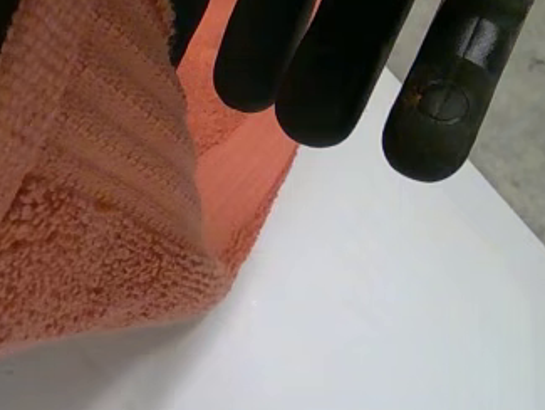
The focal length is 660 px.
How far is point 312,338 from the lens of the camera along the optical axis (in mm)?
266

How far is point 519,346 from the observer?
0.434 meters

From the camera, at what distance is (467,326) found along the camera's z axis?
1.270 ft

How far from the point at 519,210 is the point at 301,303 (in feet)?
1.543

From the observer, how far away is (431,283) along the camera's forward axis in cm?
38.9

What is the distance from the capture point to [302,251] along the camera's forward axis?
302 millimetres

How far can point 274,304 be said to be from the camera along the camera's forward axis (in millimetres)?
260

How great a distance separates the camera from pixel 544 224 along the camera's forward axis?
680mm

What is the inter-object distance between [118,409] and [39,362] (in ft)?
0.083

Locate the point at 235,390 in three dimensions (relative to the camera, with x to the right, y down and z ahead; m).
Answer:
(-0.012, 0.059, 0.216)

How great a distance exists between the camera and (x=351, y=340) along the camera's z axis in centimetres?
28.6

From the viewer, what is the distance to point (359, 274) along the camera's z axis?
1.074 feet

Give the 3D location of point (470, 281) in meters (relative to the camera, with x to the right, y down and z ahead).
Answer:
(0.127, 0.049, 0.442)

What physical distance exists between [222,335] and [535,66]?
0.511 metres

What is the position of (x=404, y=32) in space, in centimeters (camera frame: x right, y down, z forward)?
(13.0, -17.0, 65.3)

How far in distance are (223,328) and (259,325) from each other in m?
0.020
